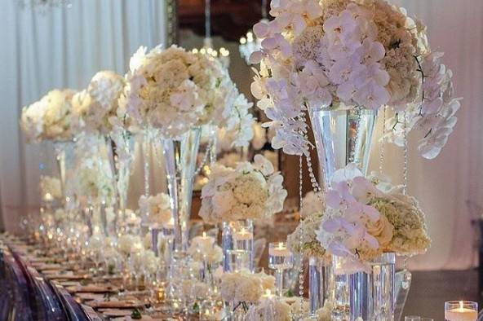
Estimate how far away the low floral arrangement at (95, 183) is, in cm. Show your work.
Edge pixels: (95, 157), (95, 203)
True size: about 33.9 cm
Size in pixels = 203 - 157 = 46 px
Focal length: about 970 px
Distance from the camera = focal length * true size / size in pixels = 970 * 33.9 / 46 = 714.8 cm
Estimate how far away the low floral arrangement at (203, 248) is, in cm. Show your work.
Edge pixels: (187, 250), (222, 250)
True size: about 15.1 cm
Size in pixels = 222 - 187 = 35 px
Distance from the camera = focal length * true size / size in pixels = 970 * 15.1 / 35 = 418.5 cm
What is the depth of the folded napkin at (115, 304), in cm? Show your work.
Edge pixels: (88, 305), (144, 303)
True size: about 25.1 cm
Size in pixels = sqrt((144 - 88)^2 + (305 - 303)^2) = 56 px
Distance from the camera = focal length * true size / size in pixels = 970 * 25.1 / 56 = 434.8 cm
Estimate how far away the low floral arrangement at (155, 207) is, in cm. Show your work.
Edge pixels: (157, 193), (157, 227)
True size: about 17.6 cm
Size in pixels = 227 - 193 = 34 px
Distance from the camera = focal length * true size / size in pixels = 970 * 17.6 / 34 = 502.1 cm
